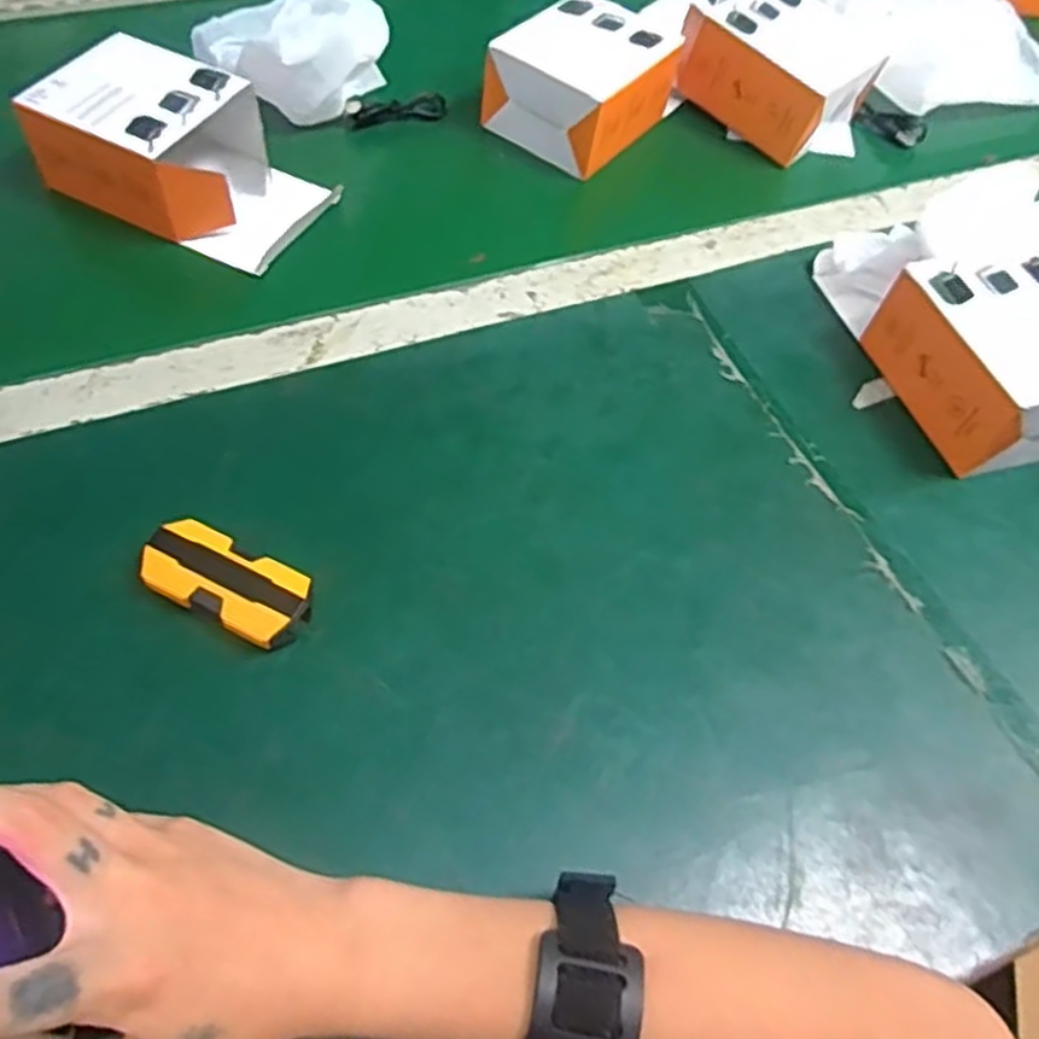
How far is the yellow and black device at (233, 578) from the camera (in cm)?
39.5
